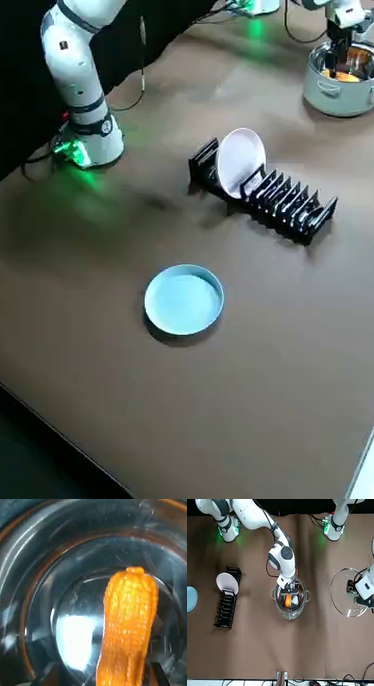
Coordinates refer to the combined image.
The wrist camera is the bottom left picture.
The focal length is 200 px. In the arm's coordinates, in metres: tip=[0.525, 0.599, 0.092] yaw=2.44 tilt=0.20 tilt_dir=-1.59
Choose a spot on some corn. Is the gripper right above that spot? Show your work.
Corn: pixel (128, 633)
Where the gripper would land: (107, 663)
Gap right in the picture ≈ 0.018 m
Gap up in the picture ≈ 0.025 m
Picture right, in the arm's axes = (cos(yaw), sin(yaw)) = (cos(2.44), sin(2.44)) = (-0.764, 0.645)
Picture up, in the arm's axes = (-sin(yaw), cos(yaw)) = (-0.645, -0.764)
Move = gap right × picture right + gap up × picture up = 0.018 × (-0.764, 0.645) + 0.025 × (-0.645, -0.764) = (-0.030, -0.007) m
New position = tip + move = (0.525, 0.599) + (-0.030, -0.007) = (0.495, 0.592) m
Distance to move = √((-0.030)² + (-0.007)²) = 0.031 m
Lined up (within 0.02 m)? 0.031 ≥ 0.02, so no
